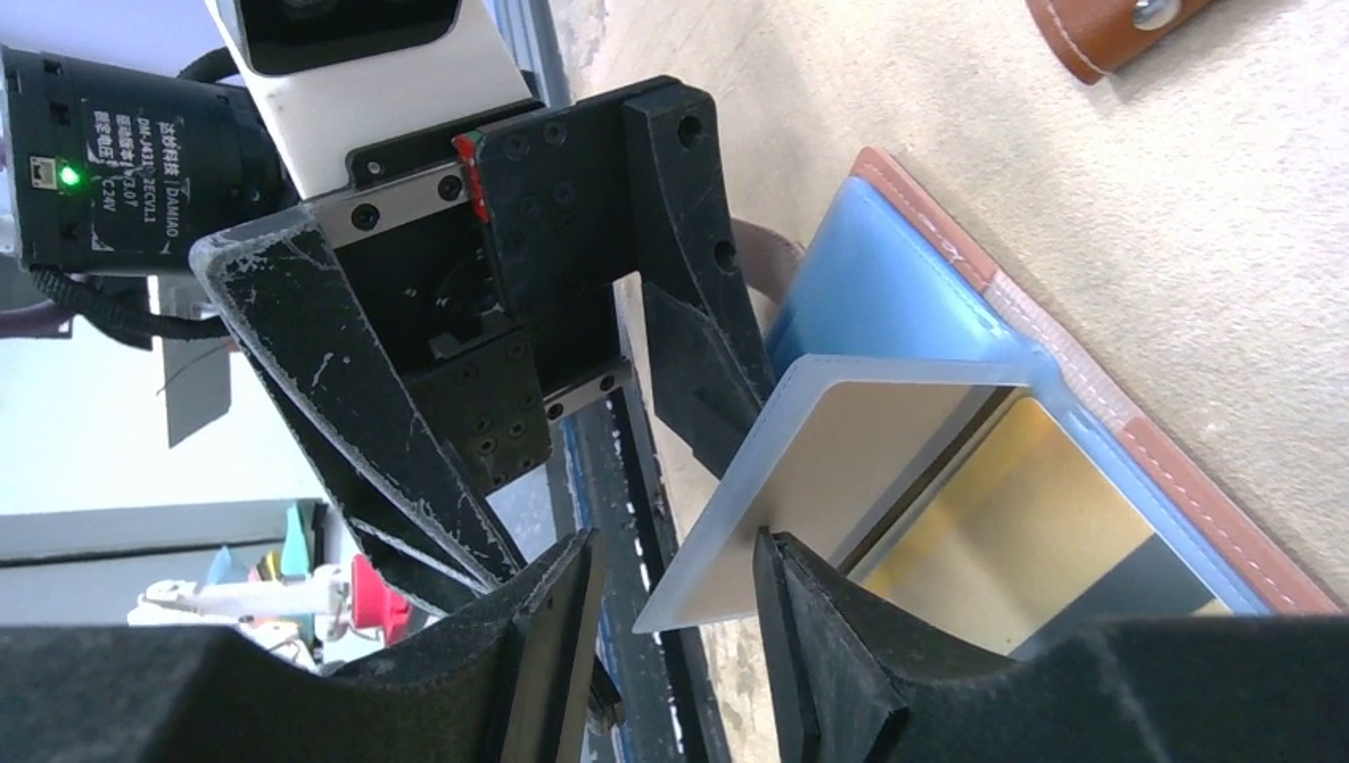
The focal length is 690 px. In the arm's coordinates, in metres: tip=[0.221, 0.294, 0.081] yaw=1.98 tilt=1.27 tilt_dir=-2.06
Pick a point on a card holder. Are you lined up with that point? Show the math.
Card holder: pixel (953, 453)
Going straight down, the gripper lands at: (705, 557)
Error right in the image ≈ 0.020 m
Error up in the image ≈ 0.022 m
Image right, in the arm's axes = (cos(yaw), sin(yaw)) = (cos(1.98), sin(1.98)) = (-0.398, 0.917)
Image up, in the arm's axes = (-sin(yaw), cos(yaw)) = (-0.917, -0.398)
Move = error right · image right + error up · image up = 0.020 · (-0.398, 0.917) + 0.022 · (-0.917, -0.398) = (-0.028, 0.010) m
Goal = tip + move = (0.221, 0.294) + (-0.028, 0.010) = (0.193, 0.304) m
Distance to move = √((-0.028)² + 0.010²) = 0.030 m
Lined up (within 0.02 m)? 0.030 ≥ 0.02, so no
